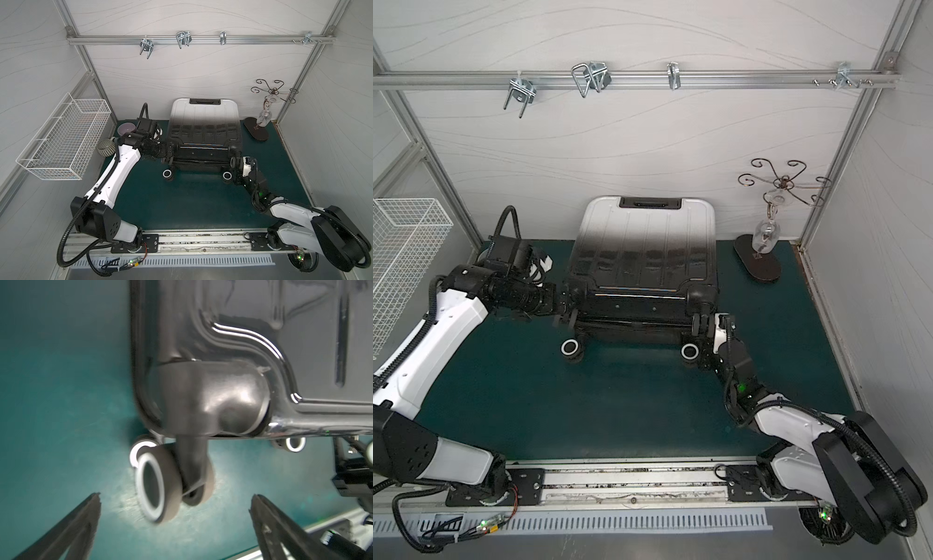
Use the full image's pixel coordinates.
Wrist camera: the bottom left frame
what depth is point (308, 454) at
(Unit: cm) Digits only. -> 43.8
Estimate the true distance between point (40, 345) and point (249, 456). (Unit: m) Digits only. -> 0.445
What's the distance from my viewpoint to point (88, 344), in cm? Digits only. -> 25.4
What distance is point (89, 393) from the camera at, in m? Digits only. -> 0.257
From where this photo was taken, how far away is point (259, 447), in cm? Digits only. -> 38.1
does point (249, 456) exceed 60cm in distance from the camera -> no
